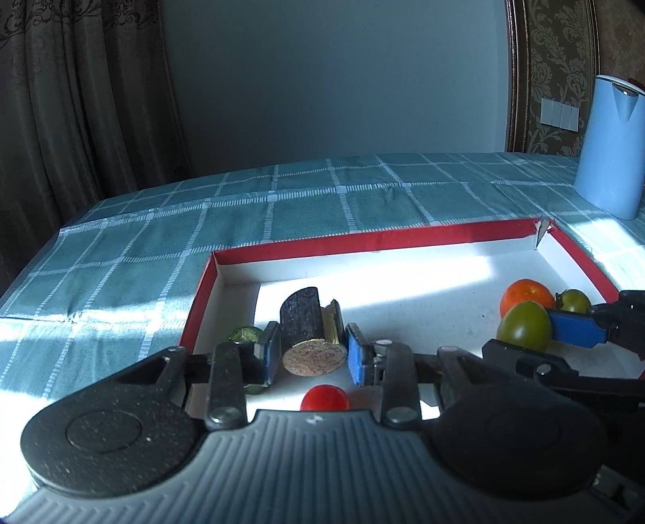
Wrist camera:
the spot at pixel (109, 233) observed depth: 37 cm
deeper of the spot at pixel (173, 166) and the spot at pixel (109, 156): the spot at pixel (173, 166)
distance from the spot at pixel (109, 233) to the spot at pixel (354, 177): 38 cm
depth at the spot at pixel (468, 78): 80 cm
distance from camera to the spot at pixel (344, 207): 36 cm
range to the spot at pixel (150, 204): 44 cm
